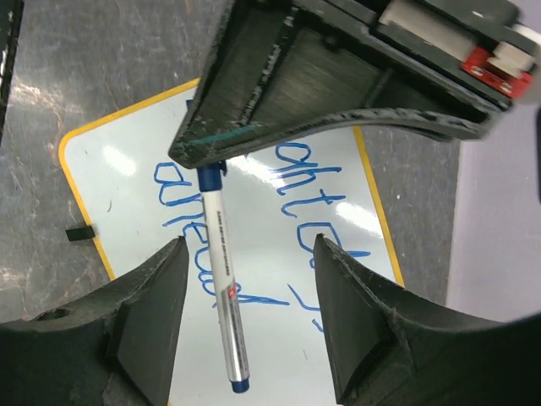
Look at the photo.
[request] What is the distance between the surface at 122,194 and the surface at 335,326, measured point to point, in metres? Digits only.
[reply] 0.296
[request] please estimate depth for the surface at 335,326
In metres, please. Digits only.
[reply] 0.108
[request] Which sits further from the lens, the surface at 192,335 or the surface at 510,148?
[reply] surface at 510,148
[request] What depth does the camera see the surface at 164,150 at, in metres? Digits only.
[reply] 0.333
[request] Between the surface at 162,52 and the surface at 122,194, which is nearer the lens?
[reply] surface at 122,194
